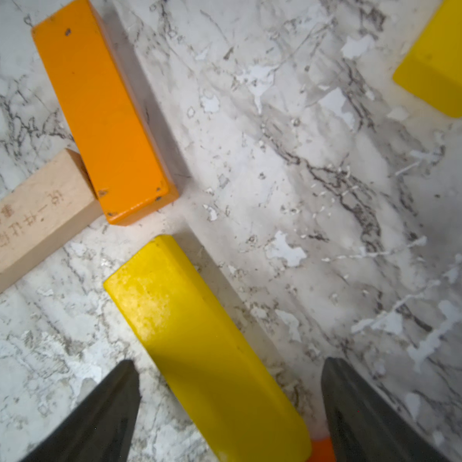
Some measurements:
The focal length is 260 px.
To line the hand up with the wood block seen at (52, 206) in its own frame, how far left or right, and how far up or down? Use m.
It's 0.071 metres to the left and 0.049 metres up.
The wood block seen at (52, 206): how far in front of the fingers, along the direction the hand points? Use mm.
Something like 34 millimetres.
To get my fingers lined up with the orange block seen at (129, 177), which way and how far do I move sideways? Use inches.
1.5 inches to the left.
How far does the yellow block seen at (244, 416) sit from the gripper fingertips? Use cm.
1.4 centimetres away.
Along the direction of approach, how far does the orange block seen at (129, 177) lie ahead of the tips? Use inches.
1.4 inches along the approach axis.
